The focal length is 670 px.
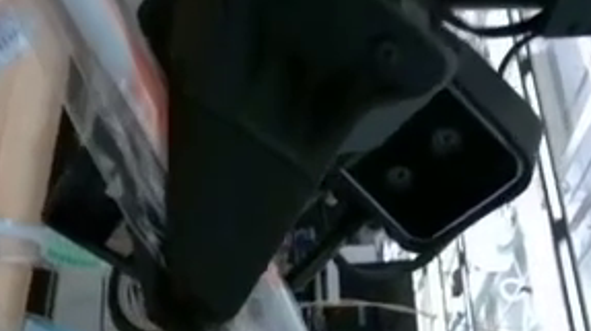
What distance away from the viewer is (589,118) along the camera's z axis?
174.28 inches

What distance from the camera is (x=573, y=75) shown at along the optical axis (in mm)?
4785

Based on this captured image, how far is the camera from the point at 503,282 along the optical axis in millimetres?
4580

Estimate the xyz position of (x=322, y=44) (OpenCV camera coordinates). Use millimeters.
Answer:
(5, -24, 141)

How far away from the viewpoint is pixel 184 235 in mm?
123

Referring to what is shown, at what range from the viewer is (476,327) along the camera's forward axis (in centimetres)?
448.2

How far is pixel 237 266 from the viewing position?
0.396ft

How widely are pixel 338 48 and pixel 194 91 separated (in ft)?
0.10

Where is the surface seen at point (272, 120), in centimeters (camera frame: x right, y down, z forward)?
(-0.5, -0.8, 13.1)

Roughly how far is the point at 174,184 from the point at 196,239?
12 millimetres

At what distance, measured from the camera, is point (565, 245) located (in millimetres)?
4385

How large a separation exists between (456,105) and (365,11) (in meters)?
0.07

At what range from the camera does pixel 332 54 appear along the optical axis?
141 mm

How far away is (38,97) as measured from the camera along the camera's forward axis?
62.1 cm

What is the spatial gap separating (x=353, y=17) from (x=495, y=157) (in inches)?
3.28

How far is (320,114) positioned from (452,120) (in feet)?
0.25

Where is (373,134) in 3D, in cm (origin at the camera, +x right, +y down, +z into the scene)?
(1.6, -0.6, 14.5)
